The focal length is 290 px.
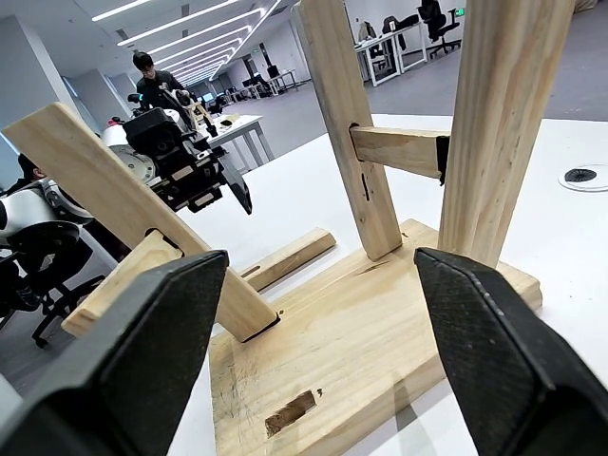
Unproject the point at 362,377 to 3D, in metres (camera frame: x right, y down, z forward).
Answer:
(0.031, 0.088, 0.188)

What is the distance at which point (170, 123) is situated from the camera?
25.3 centimetres

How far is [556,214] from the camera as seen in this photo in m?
0.274

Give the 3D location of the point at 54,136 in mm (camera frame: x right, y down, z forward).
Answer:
(-154, -63, 169)

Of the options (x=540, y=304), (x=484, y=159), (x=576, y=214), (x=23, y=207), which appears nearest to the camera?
(x=484, y=159)

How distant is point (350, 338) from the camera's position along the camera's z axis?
214 millimetres

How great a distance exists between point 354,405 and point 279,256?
20.9cm

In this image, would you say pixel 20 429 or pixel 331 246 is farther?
pixel 331 246

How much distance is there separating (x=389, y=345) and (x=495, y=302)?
14.8 centimetres

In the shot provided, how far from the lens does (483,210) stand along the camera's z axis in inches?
5.51

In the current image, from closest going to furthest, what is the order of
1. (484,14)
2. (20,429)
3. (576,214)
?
(20,429), (484,14), (576,214)

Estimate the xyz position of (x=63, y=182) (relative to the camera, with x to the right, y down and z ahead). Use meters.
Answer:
(-0.157, -0.037, 0.180)

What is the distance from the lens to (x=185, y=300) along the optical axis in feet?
0.240

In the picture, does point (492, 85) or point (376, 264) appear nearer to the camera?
point (492, 85)

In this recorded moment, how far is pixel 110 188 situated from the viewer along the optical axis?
0.186m

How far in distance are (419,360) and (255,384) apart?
0.119 m

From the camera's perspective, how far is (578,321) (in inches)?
7.46

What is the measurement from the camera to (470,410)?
70 mm

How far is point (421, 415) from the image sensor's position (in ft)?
0.592

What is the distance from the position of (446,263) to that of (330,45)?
0.199 meters

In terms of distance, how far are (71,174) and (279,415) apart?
7.92 inches

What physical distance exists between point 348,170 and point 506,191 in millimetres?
130
